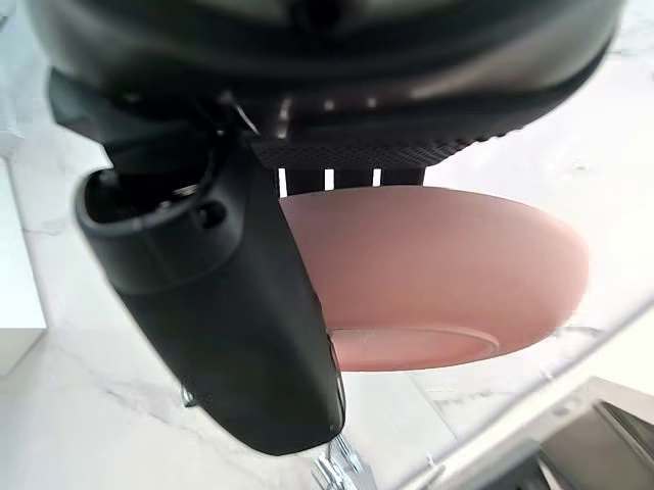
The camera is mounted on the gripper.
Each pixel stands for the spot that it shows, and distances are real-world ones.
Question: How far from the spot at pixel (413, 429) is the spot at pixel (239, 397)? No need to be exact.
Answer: 46 cm

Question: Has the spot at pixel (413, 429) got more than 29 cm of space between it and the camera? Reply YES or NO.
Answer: YES

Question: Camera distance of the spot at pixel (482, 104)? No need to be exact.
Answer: 5 cm

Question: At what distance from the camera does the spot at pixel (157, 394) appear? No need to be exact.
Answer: 62 cm

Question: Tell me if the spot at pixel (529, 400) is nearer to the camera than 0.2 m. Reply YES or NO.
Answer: NO

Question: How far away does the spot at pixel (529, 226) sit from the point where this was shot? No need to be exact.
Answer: 10 cm

